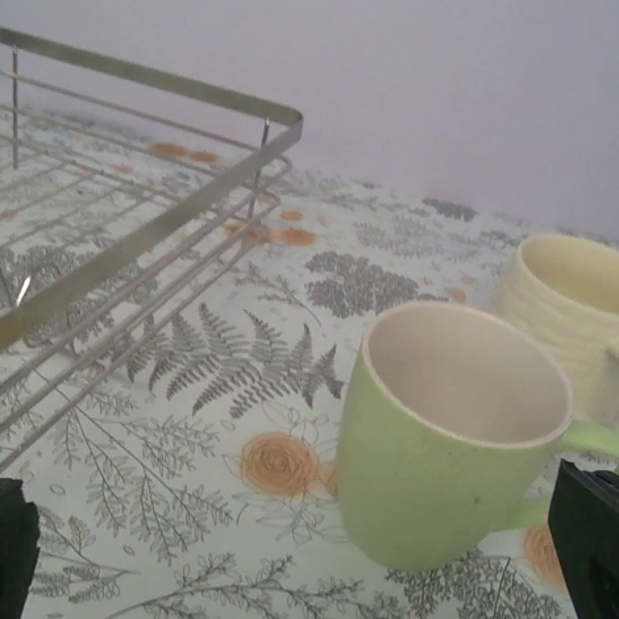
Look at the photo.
Operator: Teleop check — nudging the hand 0.1 meters forward, would it still be short of the green mug? Answer yes or no.
Robot: no
Operator: left or right of the gripper, the green mug?
Robot: Right!
